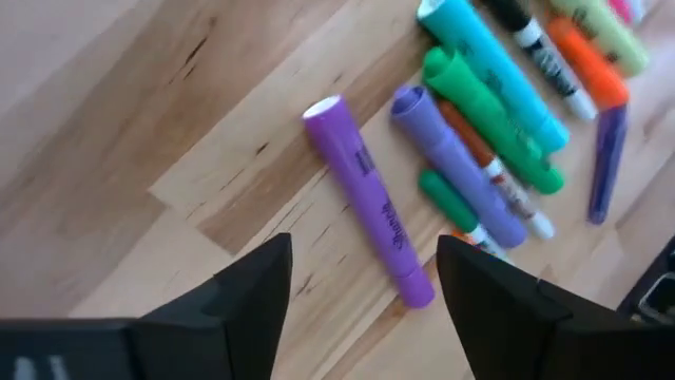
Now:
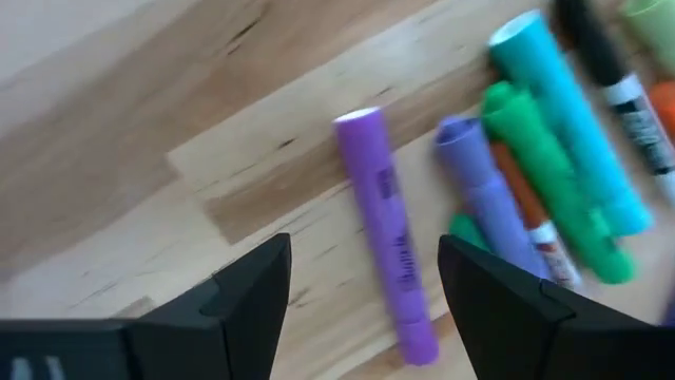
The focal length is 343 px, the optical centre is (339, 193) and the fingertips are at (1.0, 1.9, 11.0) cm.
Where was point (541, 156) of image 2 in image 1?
[480, 105]
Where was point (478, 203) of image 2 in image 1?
[440, 158]
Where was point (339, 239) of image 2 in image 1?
[329, 222]
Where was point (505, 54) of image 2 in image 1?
[433, 21]
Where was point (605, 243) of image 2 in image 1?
[541, 164]
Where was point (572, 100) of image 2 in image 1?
[492, 50]
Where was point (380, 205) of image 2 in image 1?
[361, 181]
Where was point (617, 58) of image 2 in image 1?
[520, 5]
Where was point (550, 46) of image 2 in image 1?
[466, 6]
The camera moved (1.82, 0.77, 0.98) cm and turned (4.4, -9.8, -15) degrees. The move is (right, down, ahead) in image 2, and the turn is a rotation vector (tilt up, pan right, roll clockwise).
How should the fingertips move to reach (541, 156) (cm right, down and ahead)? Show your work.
Same point in image 1: (480, 105)
Lens distortion: small
Without the rotation = (480, 105) rotated by (-4.4, 9.8, 15) degrees = (568, 176)
Parallax in x = 568 - 541 = 27 px
Pixels from centre = 568 - 339 = 229 px
Depth = (focal length * move right - pixels from centre * move ahead) / parallax = (343 * 1.82 - 229 * 0.98) / 27 = (624.26 - 224.42) / 27 = 399.84 / 27 = 14.8 cm
Right of the camera = (x - centre x) * depth / focal length = (541 - 339) * 14.8 / 343 = 8.7 cm
Down from the camera = (y - centre y) * depth / focal length = (156 - 193) * 14.8 / 343 = -1.6 cm
Offset = (right, down, depth) - fingertips = (8.7, -1.6, 14.8) - (1.0, 1.9, 11.0) = (7.7, -3.5, 3.8) cm
Between the fingers? no
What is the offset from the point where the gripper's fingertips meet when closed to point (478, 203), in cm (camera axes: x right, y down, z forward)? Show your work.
Same point in image 1: (440, 158)
Lens distortion: small
Without the rotation = (440, 158) rotated by (-4.4, 9.8, 15) degrees = (510, 220)
Parallax in x = 510 - 478 = 32 px
Pixels from centre = 510 - 339 = 171 px
Depth = (focal length * move right - pixels from centre * move ahead) / parallax = (343 * 1.82 - 171 * 0.98) / 32 = (624.26 - 167.58) / 32 = 456.68 / 32 = 14.3 cm
Right of the camera = (x - centre x) * depth / focal length = (478 - 339) * 14.3 / 343 = 5.8 cm
Down from the camera = (y - centre y) * depth / focal length = (203 - 193) * 14.3 / 343 = 0.4 cm
Offset = (right, down, depth) - fingertips = (5.8, 0.4, 14.3) - (1.0, 1.9, 11.0) = (4.8, -1.5, 3.3) cm
Between the fingers? no
